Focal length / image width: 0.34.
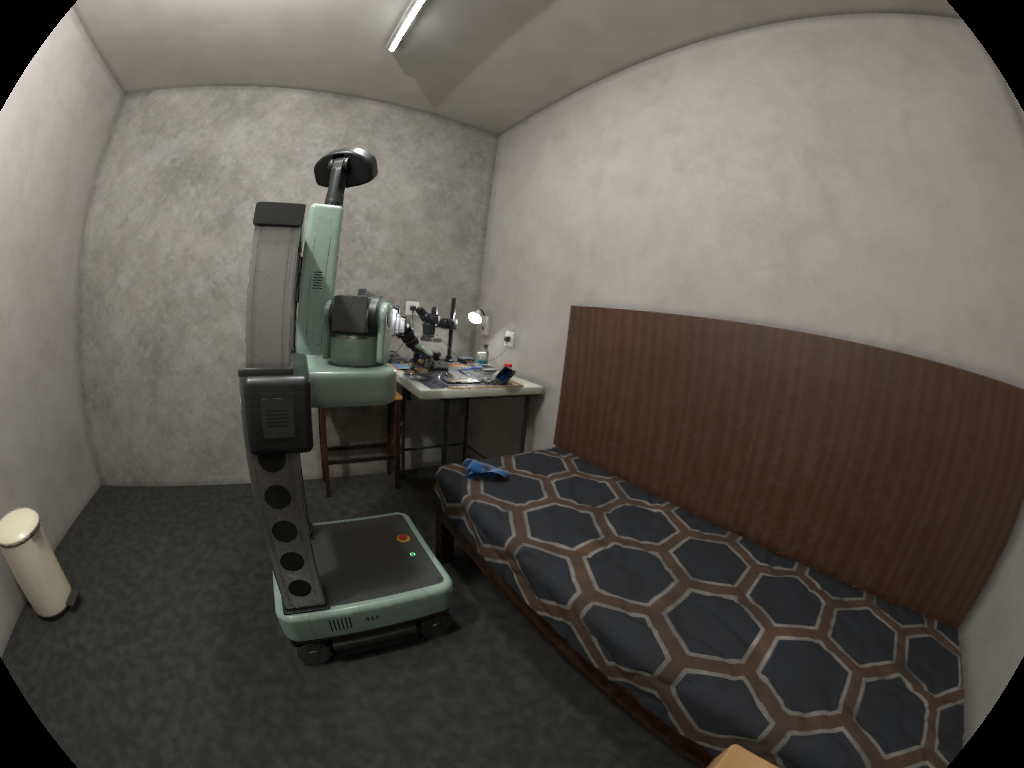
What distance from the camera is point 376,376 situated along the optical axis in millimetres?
810

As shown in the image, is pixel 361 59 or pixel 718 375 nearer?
pixel 718 375

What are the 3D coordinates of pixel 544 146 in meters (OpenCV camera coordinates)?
(0.186, -1.362, 1.681)

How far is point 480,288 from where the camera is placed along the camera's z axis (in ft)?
7.49

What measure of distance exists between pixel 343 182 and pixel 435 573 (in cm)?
126.8

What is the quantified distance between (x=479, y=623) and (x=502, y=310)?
1653mm

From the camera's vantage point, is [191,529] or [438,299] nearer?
[191,529]

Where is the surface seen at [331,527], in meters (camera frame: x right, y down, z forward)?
(-0.674, 0.536, 1.110)

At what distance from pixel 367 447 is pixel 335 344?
137.4 cm

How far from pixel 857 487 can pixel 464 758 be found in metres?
1.28

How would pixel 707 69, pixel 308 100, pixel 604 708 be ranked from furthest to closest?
pixel 308 100
pixel 707 69
pixel 604 708

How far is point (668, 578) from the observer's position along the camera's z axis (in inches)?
28.87

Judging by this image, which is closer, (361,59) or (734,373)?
(734,373)

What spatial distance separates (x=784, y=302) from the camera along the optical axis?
808 mm

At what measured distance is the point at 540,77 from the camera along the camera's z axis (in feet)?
4.38

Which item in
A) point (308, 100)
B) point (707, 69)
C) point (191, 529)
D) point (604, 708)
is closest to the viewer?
point (604, 708)

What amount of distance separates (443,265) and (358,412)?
3.476 ft

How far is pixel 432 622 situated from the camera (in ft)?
3.08

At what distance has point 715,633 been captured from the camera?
53.0 cm

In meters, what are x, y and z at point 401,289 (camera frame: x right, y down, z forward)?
(-0.667, -0.570, 1.987)

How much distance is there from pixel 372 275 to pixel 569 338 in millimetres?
1195

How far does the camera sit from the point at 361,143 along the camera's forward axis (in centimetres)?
160.2

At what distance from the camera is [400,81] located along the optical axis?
1372mm
